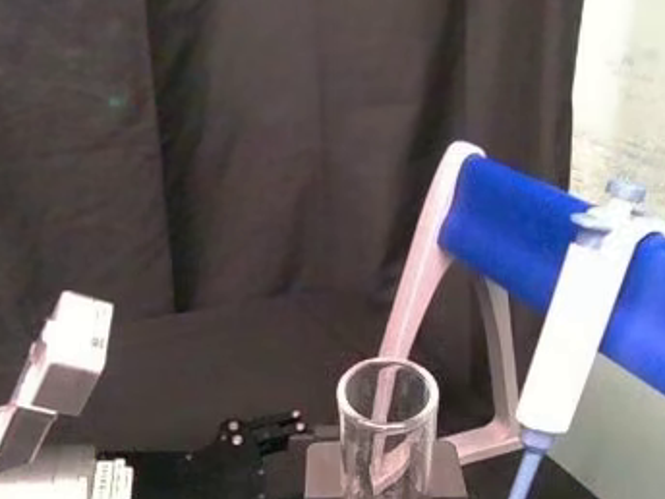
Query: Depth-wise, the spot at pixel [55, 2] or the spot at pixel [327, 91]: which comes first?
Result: spot at pixel [55, 2]
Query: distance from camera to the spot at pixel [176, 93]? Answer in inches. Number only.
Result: 31
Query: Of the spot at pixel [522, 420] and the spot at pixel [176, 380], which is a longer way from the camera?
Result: spot at pixel [176, 380]
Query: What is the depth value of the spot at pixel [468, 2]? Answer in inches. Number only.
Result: 33
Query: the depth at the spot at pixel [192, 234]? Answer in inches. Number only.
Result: 34
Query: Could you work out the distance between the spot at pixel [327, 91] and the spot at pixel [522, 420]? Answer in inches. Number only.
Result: 20
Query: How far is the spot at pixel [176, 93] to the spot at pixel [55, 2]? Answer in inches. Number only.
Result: 6
